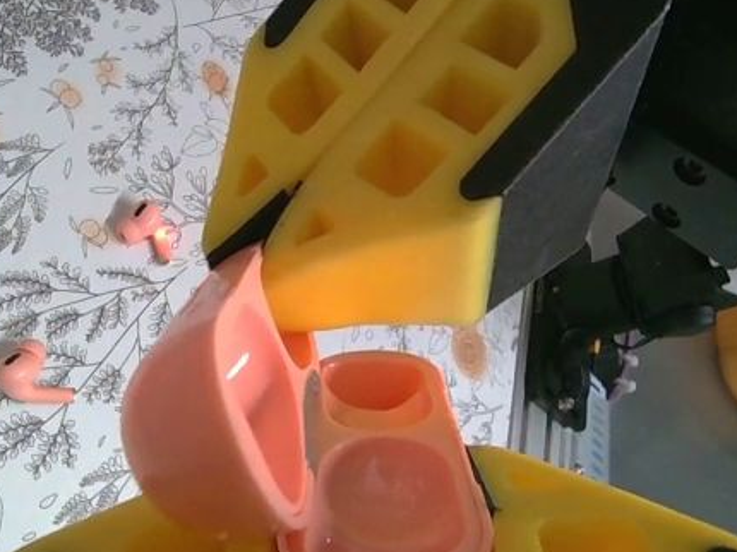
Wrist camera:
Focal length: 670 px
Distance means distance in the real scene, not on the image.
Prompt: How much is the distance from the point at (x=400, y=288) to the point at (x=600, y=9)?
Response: 4.7 cm

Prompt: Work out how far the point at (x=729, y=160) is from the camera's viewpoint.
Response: 11.9 cm

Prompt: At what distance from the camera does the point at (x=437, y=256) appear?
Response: 9.2 cm

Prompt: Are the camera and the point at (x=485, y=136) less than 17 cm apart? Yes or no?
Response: yes

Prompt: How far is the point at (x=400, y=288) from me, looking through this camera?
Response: 9.9 cm

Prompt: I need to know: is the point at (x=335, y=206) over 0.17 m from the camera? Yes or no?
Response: no

